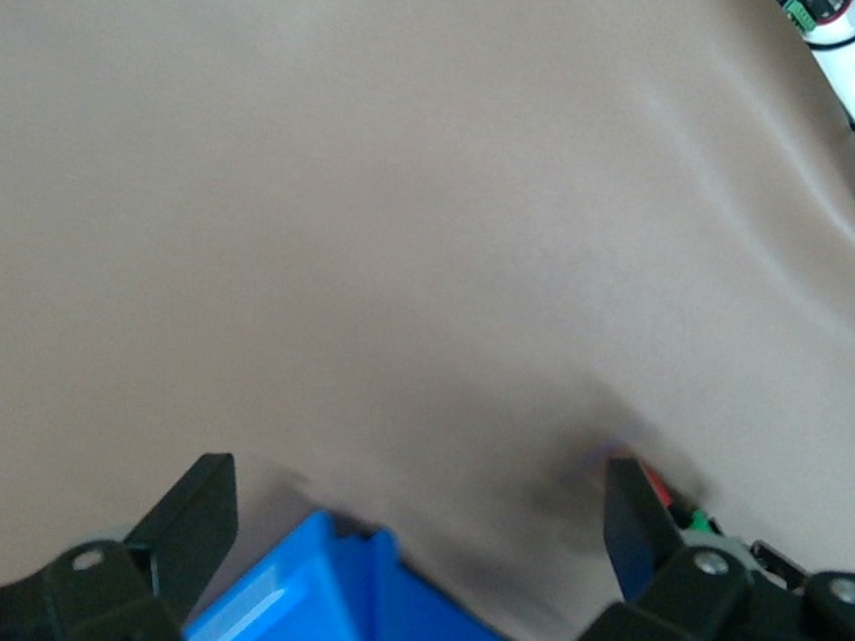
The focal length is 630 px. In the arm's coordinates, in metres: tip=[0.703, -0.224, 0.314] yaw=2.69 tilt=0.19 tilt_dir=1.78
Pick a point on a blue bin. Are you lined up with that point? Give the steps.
Blue bin: pixel (324, 585)
Spot straight below the gripper: (399, 247)
Offset right in the image ≈ -0.061 m
Offset up in the image ≈ -0.214 m
Image right, in the arm's axes = (cos(yaw), sin(yaw)) = (cos(2.69), sin(2.69)) = (-0.900, 0.436)
Image up, in the arm's axes = (-sin(yaw), cos(yaw)) = (-0.436, -0.900)
Move = offset right × image right + offset up × image up = -0.061 × (-0.900, 0.436) + (-0.214) × (-0.436, -0.900) = (0.148, 0.166) m
Goal = tip + move = (0.703, -0.224) + (0.148, 0.166) = (0.851, -0.058) m
Distance to move = √(0.148² + 0.166²) = 0.222 m
Lined up (within 0.02 m)? 0.222 ≥ 0.02, so no
